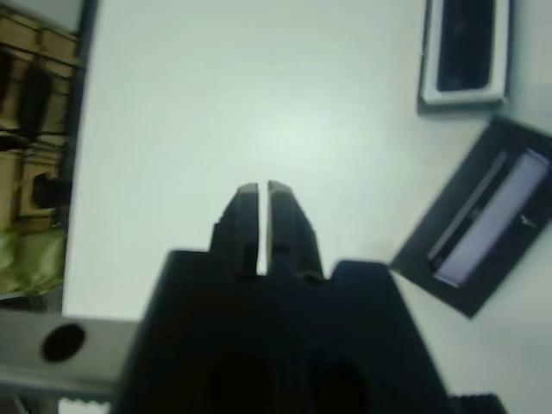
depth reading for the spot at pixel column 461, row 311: 15.1 cm.
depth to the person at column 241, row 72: Can't see any person.
